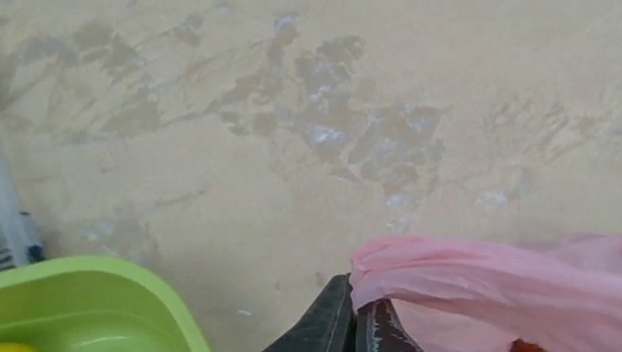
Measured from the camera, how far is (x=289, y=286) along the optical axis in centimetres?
39.0

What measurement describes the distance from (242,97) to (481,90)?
0.18m

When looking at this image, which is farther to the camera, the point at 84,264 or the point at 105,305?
the point at 105,305

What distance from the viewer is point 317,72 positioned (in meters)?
0.45

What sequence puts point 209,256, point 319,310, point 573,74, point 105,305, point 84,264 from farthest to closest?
point 573,74, point 209,256, point 105,305, point 84,264, point 319,310

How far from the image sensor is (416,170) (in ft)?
1.39

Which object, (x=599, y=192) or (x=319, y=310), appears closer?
(x=319, y=310)

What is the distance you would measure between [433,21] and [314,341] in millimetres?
417

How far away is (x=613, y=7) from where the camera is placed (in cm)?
48.4

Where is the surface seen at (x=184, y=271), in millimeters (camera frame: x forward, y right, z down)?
(393, -81, 62)

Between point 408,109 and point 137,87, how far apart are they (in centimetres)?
19.8

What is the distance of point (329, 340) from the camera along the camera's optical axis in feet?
0.33

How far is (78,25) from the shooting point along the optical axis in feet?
1.51

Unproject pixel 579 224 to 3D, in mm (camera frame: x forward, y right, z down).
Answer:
(409, 199, 36)

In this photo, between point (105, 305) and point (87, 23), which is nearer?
point (105, 305)

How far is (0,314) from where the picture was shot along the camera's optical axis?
1.098 feet

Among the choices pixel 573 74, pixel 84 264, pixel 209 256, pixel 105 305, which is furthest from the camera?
pixel 573 74

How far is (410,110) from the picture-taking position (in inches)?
17.37

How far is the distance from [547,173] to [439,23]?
0.15m

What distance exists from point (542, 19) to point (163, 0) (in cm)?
30.8

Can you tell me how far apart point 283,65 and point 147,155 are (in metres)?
0.12

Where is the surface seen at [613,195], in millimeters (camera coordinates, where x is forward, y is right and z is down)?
(418, 230, 14)

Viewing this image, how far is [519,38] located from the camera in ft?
1.54
